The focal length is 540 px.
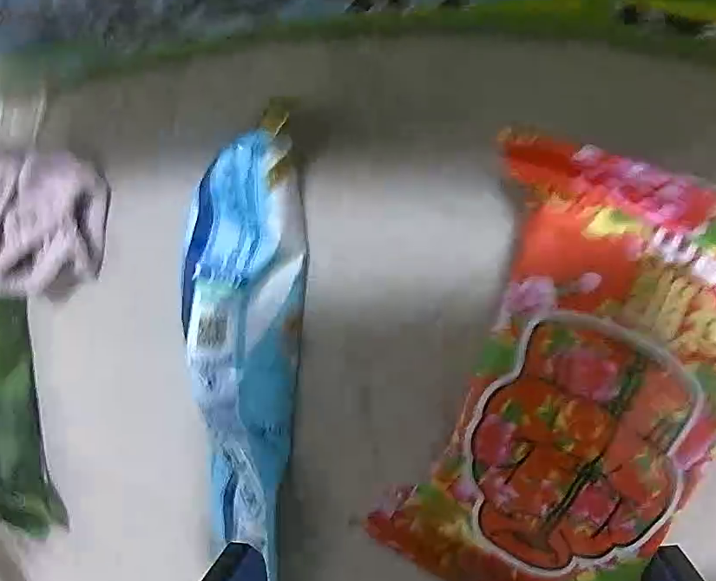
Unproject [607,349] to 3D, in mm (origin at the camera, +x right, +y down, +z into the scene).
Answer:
(54, 12, 108)

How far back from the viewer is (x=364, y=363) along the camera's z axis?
0.539ft

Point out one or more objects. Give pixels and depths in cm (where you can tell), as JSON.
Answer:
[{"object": "long light-blue snack bag", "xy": [248, 355], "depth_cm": 16.5}, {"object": "red snack bag", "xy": [594, 407]}]

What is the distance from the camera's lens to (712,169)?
0.384 feet

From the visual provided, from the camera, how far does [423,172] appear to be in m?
0.153

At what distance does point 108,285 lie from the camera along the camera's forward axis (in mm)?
218

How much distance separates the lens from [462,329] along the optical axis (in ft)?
0.492

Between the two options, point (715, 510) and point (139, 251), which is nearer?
point (715, 510)

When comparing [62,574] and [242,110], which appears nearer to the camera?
[242,110]

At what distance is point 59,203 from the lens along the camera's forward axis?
211 millimetres

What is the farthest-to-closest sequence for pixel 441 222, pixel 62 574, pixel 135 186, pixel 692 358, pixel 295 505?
pixel 62 574 > pixel 135 186 > pixel 295 505 > pixel 441 222 > pixel 692 358

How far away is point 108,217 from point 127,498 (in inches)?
5.00

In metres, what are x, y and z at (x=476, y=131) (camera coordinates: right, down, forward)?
(0.031, -0.046, 0.146)

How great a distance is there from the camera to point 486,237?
14.6 cm

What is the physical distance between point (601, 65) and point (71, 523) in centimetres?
32.0

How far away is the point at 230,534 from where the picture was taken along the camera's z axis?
6.99 inches

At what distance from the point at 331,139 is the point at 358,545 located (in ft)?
0.440

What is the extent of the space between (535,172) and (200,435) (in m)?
0.153
